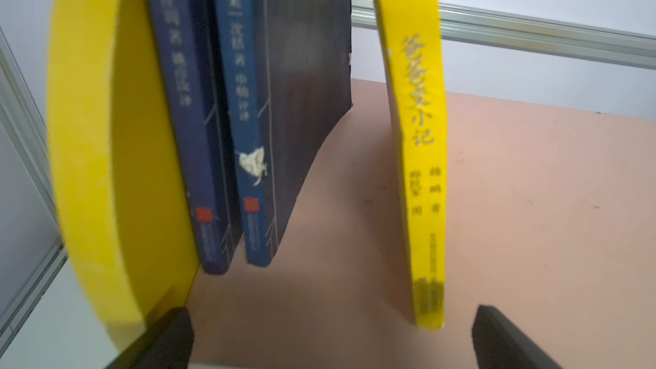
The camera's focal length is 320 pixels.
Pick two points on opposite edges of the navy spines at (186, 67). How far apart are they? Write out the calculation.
Actual span ≈ 1.4 cm
Edge pixels: (161, 70), (220, 63)
Span in the image = sqrt((220 - 161)^2 + (70 - 63)^2) = 59 px
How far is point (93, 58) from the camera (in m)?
0.06
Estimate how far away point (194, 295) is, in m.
0.11
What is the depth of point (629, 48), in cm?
43.2
